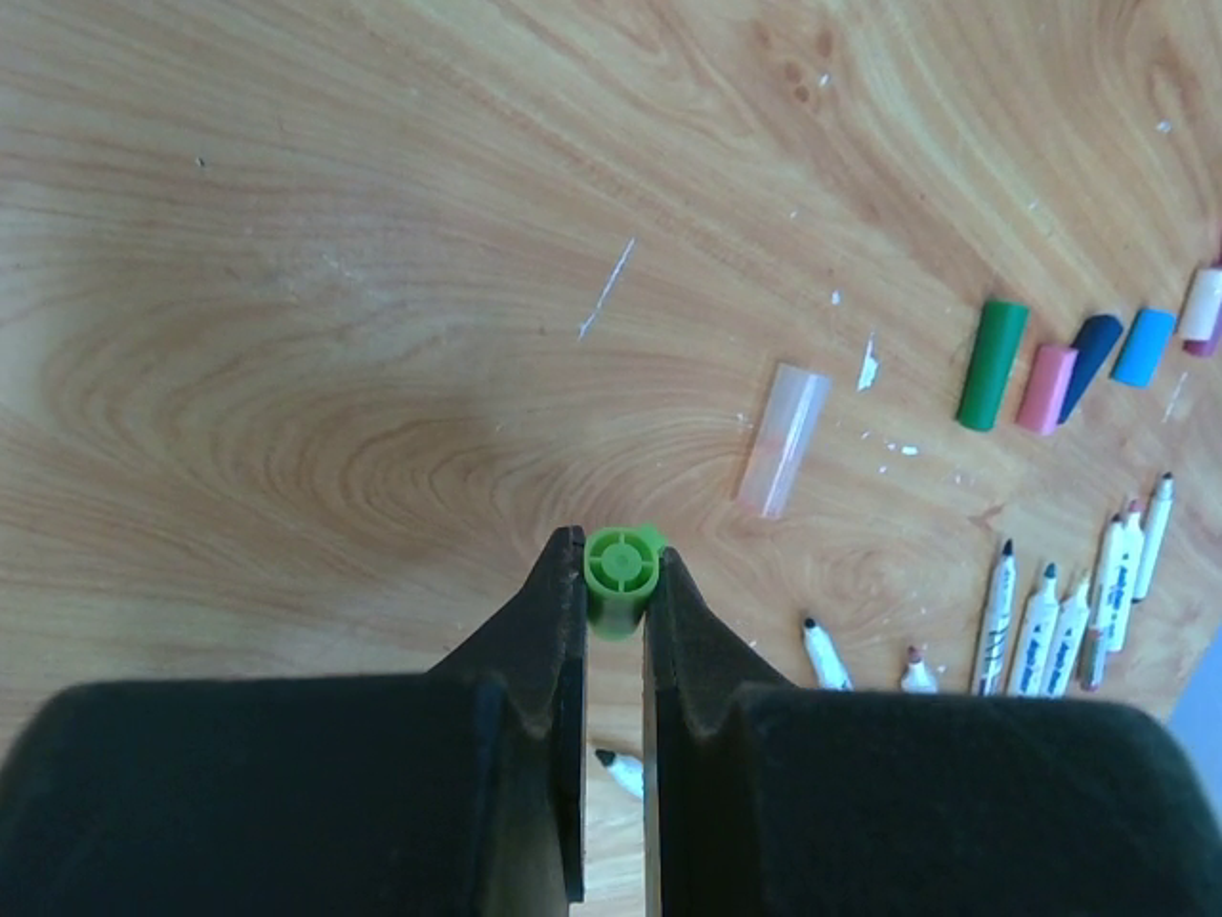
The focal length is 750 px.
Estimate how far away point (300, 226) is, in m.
0.11
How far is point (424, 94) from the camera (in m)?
0.12
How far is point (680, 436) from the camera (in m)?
0.18
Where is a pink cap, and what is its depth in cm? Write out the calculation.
Location: (1054, 362)
Endpoints: (1034, 430), (1058, 346)
Size in the image = √((1058 - 1034)² + (430 - 346)²) = 87 px
Real size ≈ 3.0 cm
Depth = focal length · real size / size in the image = 750 · 3.0 / 87 = 25.9 cm
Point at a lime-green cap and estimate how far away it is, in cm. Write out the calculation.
Location: (621, 564)
Endpoints: (587, 582), (657, 582)
Size in the image = 657 - 587 = 70 px
Real size ≈ 1.1 cm
Depth = focal length · real size / size in the image = 750 · 1.1 / 70 = 11.8 cm
